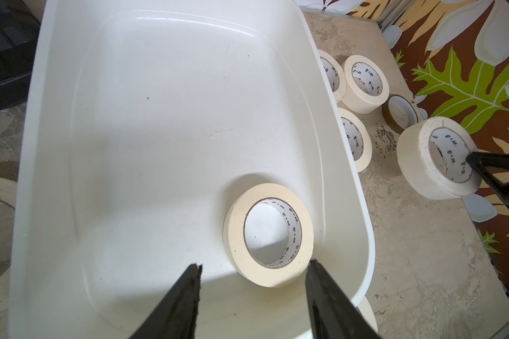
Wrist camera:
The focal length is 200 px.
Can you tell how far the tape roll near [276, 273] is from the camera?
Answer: 9.6 inches.
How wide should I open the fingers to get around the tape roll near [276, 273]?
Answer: 4.6 inches.
